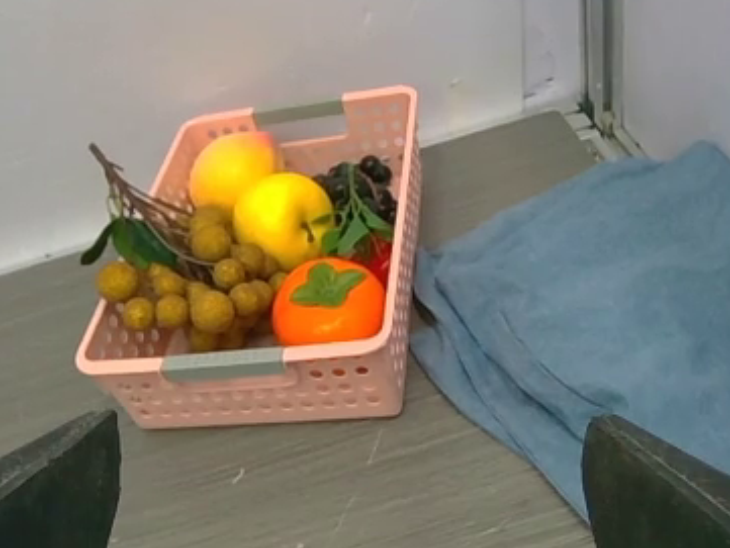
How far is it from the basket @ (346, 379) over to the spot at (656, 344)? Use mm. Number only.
186

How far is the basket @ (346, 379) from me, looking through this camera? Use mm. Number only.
487

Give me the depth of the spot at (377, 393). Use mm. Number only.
498

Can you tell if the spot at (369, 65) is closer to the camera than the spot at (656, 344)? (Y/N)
N

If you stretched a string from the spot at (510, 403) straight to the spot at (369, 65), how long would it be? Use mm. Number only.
370

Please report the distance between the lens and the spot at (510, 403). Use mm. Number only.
500

